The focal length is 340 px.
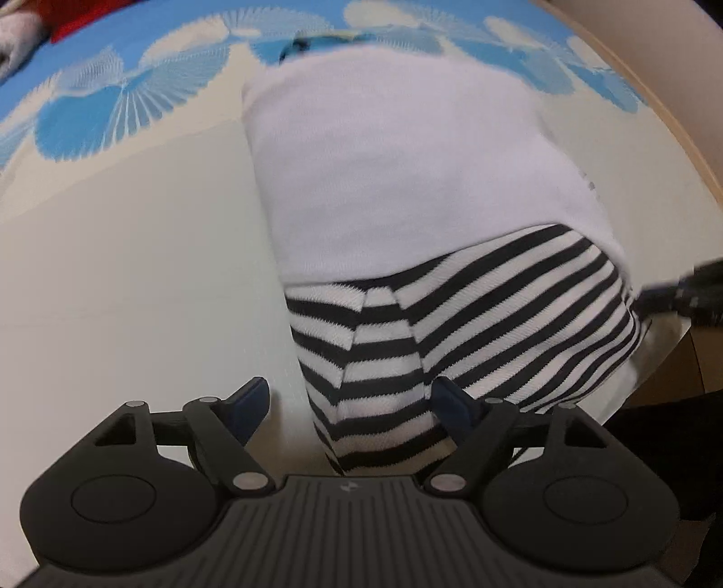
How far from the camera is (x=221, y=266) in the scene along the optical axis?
0.691 feet

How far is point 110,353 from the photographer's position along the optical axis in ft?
0.589

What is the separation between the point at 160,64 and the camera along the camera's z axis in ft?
0.983

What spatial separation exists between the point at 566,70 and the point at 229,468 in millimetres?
754

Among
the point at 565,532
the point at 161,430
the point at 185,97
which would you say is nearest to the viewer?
the point at 565,532

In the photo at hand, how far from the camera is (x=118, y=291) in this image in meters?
0.195

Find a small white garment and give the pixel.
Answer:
(406, 167)

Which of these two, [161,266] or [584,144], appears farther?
[584,144]

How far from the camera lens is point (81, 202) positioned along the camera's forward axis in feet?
0.703

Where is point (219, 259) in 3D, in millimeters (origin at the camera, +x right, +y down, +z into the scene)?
(-88, -27, 212)

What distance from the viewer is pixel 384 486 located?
0.058 meters

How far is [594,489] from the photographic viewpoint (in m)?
0.046

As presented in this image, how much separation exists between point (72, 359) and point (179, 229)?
125 mm

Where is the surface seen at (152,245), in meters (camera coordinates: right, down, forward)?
(-0.143, -0.039, 0.210)

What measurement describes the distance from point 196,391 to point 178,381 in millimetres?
13

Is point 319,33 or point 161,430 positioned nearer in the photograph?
point 161,430

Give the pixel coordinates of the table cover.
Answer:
[113, 294]

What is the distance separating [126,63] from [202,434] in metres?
0.509

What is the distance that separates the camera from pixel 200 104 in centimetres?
27.1

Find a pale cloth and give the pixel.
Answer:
(17, 40)
